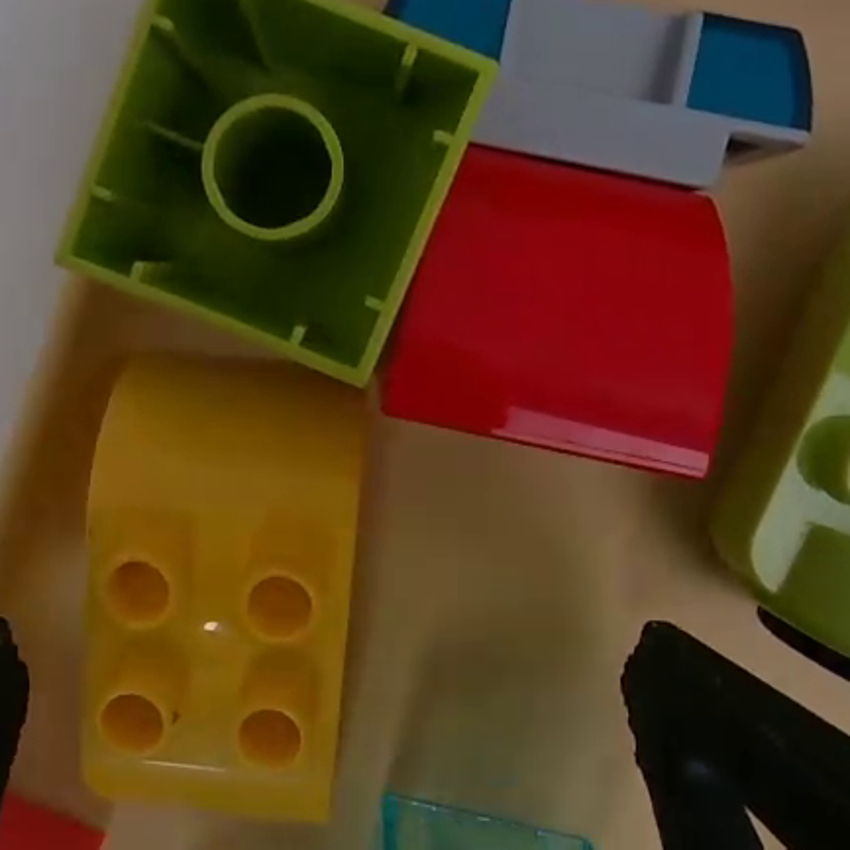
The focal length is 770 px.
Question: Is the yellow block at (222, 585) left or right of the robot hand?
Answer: Left.

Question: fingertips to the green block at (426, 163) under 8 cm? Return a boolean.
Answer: True

